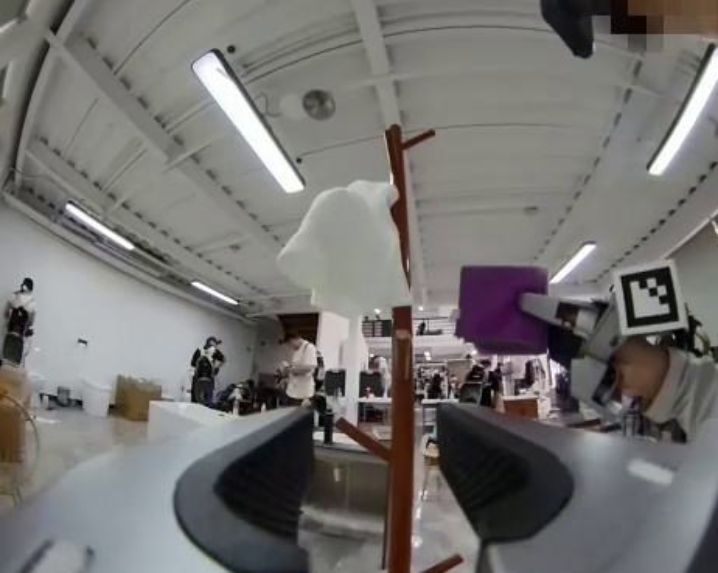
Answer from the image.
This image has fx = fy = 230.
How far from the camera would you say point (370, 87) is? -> Point (370, 87) is at a depth of 1.29 m.
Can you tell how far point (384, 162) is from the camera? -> Relative to the camera, point (384, 162) sits at a depth of 1.87 m.
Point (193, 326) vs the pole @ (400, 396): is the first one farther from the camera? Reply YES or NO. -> YES.
